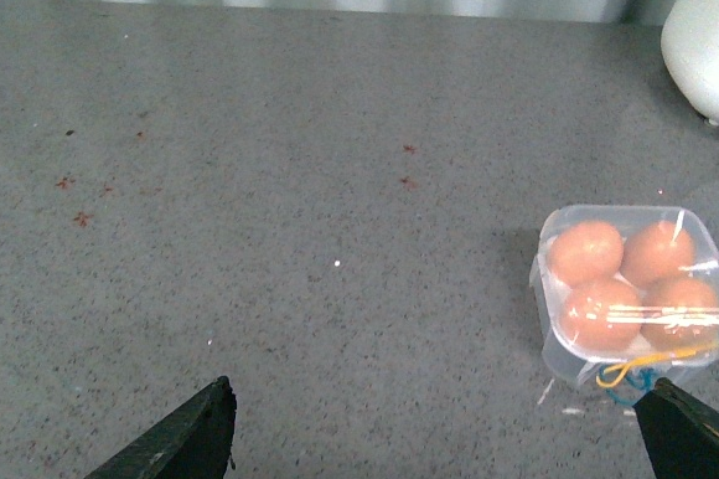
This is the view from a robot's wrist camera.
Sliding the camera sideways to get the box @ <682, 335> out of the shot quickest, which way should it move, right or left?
left
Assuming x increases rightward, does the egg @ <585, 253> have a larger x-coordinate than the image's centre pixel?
yes
